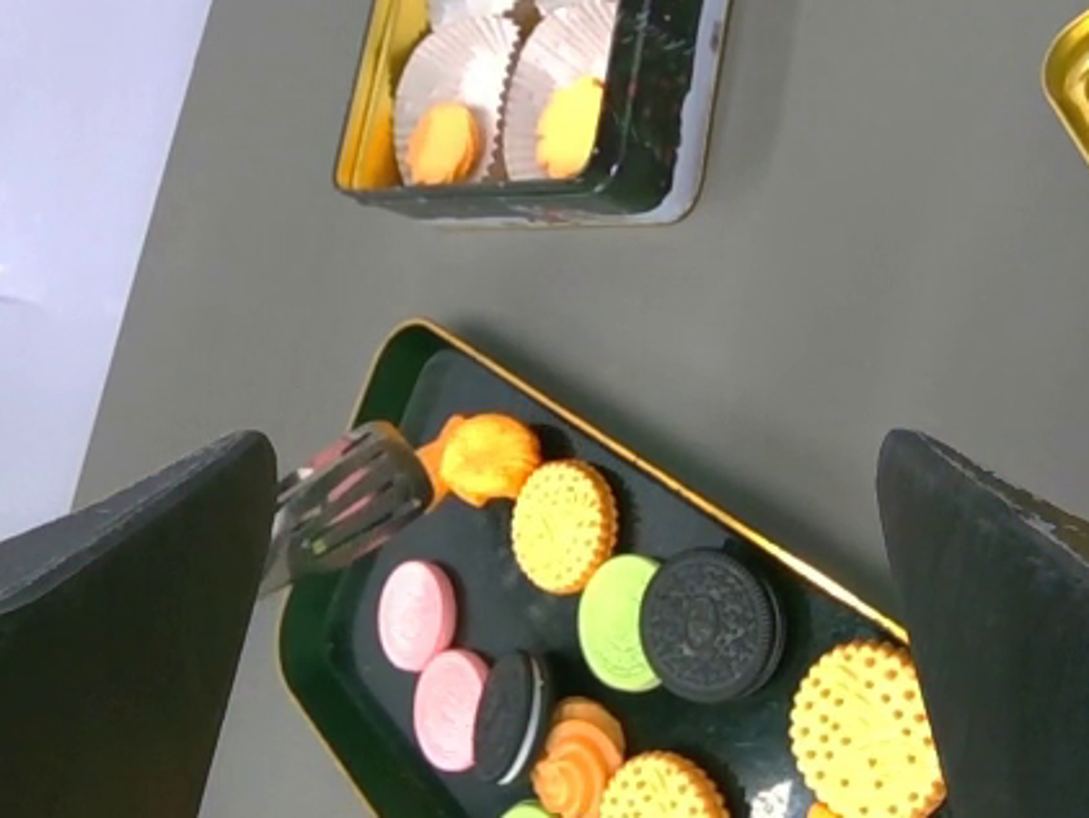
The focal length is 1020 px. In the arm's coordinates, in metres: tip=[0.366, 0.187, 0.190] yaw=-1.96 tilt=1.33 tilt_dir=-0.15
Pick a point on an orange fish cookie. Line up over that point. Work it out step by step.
Orange fish cookie: pixel (580, 759)
Going straight down, the gripper lands at: (1028, 559)
Error right in the image ~ -0.154 m
Error up in the image ~ -0.056 m
Image right, in the arm's axes = (cos(yaw), sin(yaw)) = (cos(-1.96), sin(-1.96)) = (-0.379, -0.925)
Image up, in the arm's axes = (-sin(yaw), cos(yaw)) = (0.925, -0.379)
Move = error right * image right + error up * image up = -0.154 * (-0.379, -0.925) + (-0.056) * (0.925, -0.379) = (0.007, 0.164) m
New position = tip + move = (0.366, 0.187) + (0.007, 0.164) = (0.373, 0.351) m
Length of the move = sqrt(0.007**2 + 0.164**2) = 0.164 m
Lined up before moving (within 0.02 m)? 0.164 >= 0.02, so no
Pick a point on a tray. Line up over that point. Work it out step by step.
Tray: pixel (430, 376)
Going straight down, the gripper lands at: (1028, 559)
Error right in the image ~ -0.258 m
Error up in the image ~ 0.103 m
Image right, in the arm's axes = (cos(yaw), sin(yaw)) = (cos(-1.96), sin(-1.96)) = (-0.379, -0.925)
Image up, in the arm's axes = (-sin(yaw), cos(yaw)) = (0.925, -0.379)
Move = error right * image right + error up * image up = -0.258 * (-0.379, -0.925) + 0.103 * (0.925, -0.379) = (0.193, 0.200) m
New position = tip + move = (0.366, 0.187) + (0.193, 0.200) = (0.559, 0.387) m
Length of the move = sqrt(0.193**2 + 0.200**2) = 0.278 m
Lined up before moving (within 0.02 m)? 0.278 >= 0.02, so no
